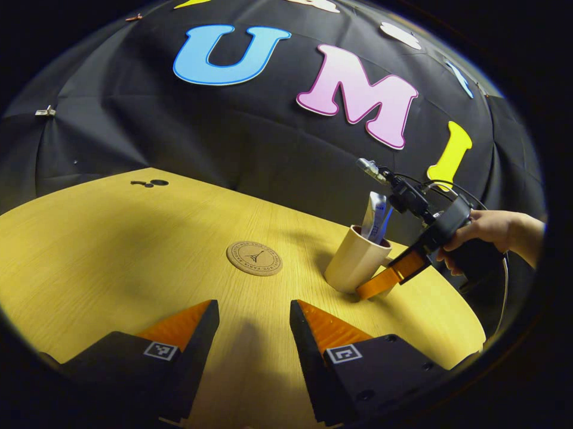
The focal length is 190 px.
Could you estimate how far pixel (222,264) is from the camera, in centimetres? around 24.7 cm
Pixel (178,239) or pixel (169,189): which one is farther away from the camera? pixel (169,189)
How far apart are pixel (222,264) and pixel (305,356) in real space, point to point, in centimetres? around 19.6 cm
Estimate depth: pixel (164,258). Give it in centimetres. around 20.4 cm
Say how far pixel (178,239) is from pixel (193,83). Give it in centimetres. around 47.5 cm
how far away is pixel (193,83) from the camera in this shot
Give it in centimetres. around 35.6 cm
the camera and pixel (305,356) more than 6 cm apart? True or false? true
